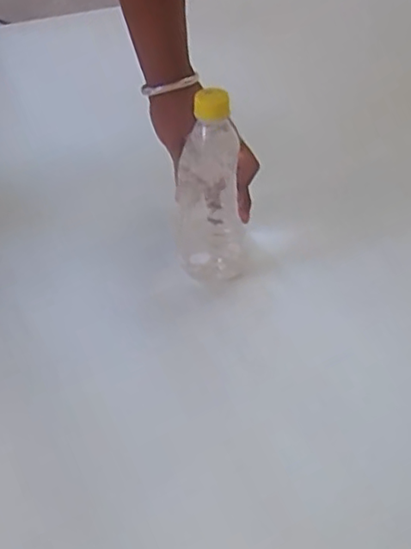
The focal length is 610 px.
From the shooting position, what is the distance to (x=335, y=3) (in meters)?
1.10

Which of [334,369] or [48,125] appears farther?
[48,125]

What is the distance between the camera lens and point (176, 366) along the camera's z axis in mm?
614

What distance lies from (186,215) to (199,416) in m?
0.20

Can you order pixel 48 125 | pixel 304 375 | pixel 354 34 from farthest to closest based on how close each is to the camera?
1. pixel 354 34
2. pixel 48 125
3. pixel 304 375

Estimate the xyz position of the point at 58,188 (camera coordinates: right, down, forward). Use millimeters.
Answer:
(-184, -107, 764)

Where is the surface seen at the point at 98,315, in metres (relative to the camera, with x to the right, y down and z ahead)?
(-0.112, 0.043, 0.637)

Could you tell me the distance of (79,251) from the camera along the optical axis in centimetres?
69.2

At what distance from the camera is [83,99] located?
85.9 cm

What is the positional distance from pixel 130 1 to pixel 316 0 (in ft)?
2.12

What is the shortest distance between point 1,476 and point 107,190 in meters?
0.38

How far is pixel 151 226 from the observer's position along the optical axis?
71.5 cm

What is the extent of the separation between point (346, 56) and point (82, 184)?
58.2 centimetres

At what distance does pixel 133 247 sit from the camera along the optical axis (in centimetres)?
69.4

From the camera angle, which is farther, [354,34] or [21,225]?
[354,34]

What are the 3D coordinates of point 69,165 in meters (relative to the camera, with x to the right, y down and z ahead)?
(-0.178, -0.142, 0.794)

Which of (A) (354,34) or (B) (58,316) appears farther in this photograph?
(A) (354,34)

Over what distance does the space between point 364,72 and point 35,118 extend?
0.58 metres

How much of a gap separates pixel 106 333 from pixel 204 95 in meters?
0.26

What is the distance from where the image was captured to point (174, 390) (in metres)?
0.60

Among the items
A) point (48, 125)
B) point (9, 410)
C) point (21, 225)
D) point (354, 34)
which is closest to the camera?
point (9, 410)

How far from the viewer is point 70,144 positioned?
2.717 ft

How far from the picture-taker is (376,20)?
1109mm
